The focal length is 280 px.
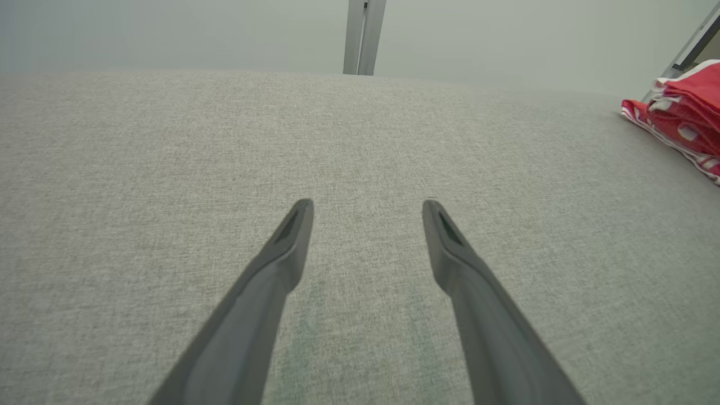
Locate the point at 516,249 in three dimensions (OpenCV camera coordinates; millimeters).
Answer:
(98, 36, 169)

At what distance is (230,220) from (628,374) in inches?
8.85

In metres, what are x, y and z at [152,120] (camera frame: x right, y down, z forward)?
(-0.164, -0.057, 0.212)

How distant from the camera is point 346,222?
165 millimetres

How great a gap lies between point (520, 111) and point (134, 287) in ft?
1.269

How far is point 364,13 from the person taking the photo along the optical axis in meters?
0.575

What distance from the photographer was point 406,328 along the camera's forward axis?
0.422 feet

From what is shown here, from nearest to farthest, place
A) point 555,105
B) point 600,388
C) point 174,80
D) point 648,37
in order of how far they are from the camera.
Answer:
1. point 600,388
2. point 174,80
3. point 555,105
4. point 648,37

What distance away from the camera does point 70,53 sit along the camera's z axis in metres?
0.505

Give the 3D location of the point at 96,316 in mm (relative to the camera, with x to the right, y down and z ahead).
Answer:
(-114, 54, 113)

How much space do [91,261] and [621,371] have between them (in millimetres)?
270

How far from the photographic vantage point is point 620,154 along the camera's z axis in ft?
0.929

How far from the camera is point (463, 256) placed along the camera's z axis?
76 millimetres

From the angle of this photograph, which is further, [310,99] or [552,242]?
[310,99]

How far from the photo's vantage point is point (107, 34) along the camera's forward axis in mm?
500

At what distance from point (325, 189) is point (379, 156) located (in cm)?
5.7

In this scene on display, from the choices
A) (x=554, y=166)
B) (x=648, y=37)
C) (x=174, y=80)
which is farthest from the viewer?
(x=648, y=37)

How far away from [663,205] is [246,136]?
36.0 cm

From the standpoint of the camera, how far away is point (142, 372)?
0.103 meters

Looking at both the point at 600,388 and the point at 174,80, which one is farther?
the point at 174,80

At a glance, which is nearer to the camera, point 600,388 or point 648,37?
point 600,388

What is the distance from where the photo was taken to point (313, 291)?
0.134 m
